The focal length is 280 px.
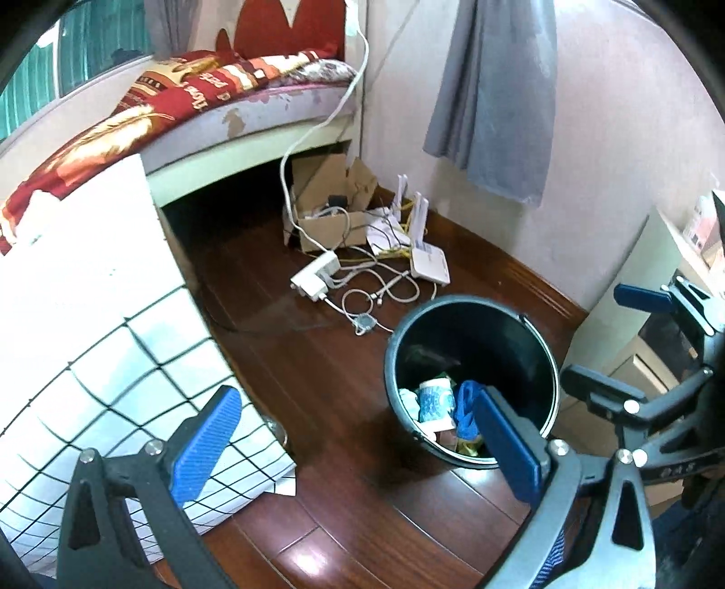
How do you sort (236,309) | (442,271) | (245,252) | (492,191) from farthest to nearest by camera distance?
(245,252), (442,271), (236,309), (492,191)

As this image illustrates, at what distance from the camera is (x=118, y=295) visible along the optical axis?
0.358ft

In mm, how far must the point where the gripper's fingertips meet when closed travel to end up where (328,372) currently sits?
453

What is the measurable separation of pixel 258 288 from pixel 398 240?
0.43m

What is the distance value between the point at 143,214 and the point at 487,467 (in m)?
0.39

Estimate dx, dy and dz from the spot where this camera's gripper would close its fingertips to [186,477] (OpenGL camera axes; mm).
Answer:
(-52, -17, 68)

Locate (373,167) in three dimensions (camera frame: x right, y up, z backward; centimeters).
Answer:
(7.4, 52.9, -94.1)

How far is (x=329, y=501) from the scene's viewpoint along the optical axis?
0.40 meters

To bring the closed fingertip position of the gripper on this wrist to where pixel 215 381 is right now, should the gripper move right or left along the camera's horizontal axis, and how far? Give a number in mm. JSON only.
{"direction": "left", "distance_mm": 95}

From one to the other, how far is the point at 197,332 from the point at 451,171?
0.82 meters

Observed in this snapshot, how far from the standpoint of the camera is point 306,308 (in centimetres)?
68.0

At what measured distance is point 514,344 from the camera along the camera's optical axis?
37.5 cm

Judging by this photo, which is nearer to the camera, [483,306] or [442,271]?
[483,306]

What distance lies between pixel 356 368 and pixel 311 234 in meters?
0.40

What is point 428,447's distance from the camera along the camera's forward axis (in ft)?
0.81

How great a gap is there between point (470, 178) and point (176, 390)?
62.3cm

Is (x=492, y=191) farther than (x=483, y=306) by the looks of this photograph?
Yes

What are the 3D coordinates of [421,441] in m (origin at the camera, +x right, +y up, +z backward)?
(0.069, -0.135, -0.252)

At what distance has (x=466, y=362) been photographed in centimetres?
46.4

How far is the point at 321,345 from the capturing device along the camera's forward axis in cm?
61.2

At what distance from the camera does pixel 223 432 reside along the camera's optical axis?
0.09 m

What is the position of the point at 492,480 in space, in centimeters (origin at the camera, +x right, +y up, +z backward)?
(26.8, -33.3, -41.2)

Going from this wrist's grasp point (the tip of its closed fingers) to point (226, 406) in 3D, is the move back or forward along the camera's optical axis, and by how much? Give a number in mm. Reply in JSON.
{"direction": "back", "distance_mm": 34}

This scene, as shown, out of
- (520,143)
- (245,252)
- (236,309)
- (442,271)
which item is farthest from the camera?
(245,252)

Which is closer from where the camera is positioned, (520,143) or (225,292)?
(520,143)

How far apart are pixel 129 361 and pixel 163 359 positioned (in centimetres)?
2.3

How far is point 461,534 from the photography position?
1.146ft
